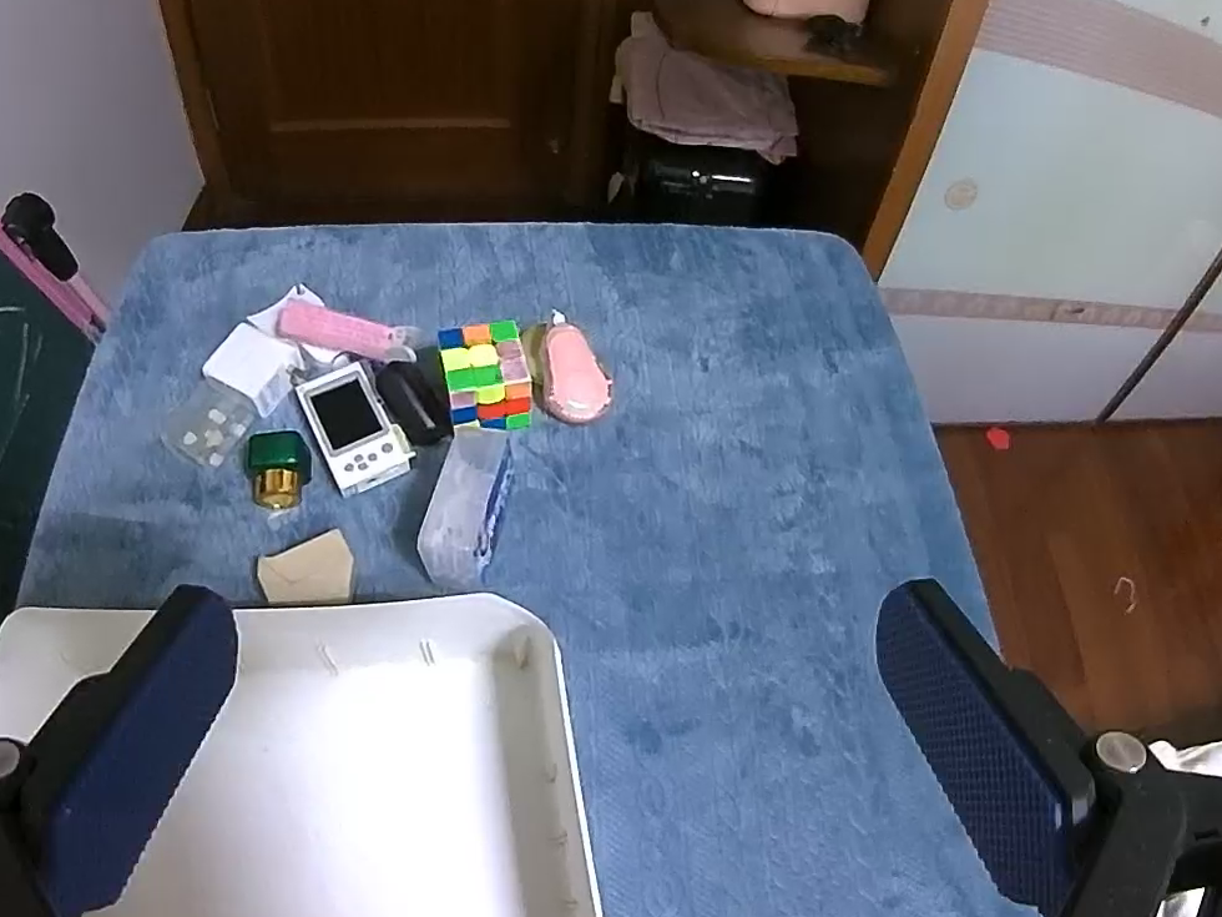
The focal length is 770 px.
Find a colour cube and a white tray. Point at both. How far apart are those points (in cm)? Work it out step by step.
Colour cube: pixel (488, 383), depth: about 49.3 cm
White tray: pixel (363, 885), depth: about 33.7 cm
Gap in the image plane: about 27.4 cm
Depth gap = 49.3 - 33.7 = 15.6 cm
Total distance = sqrt(gap in the image plane^2 + depth gap^2) = sqrt(27.4^2 + 15.6^2) = 31.5 cm
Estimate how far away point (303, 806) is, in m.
0.36
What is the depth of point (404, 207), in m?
1.67
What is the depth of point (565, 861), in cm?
33.3
